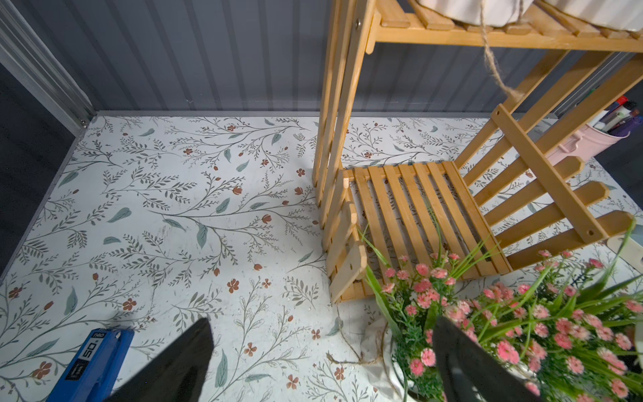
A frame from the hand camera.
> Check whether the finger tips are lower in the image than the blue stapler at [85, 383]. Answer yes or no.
No
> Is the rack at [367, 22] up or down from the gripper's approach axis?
Up
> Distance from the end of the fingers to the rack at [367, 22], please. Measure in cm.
Approx. 16.1cm
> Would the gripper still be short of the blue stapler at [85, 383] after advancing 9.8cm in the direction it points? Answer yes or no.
No
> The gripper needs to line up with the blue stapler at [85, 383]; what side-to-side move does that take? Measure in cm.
Left by 23.2cm
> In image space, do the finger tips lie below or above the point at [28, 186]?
Below
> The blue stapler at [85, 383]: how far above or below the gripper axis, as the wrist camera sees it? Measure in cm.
Down by 16.3cm
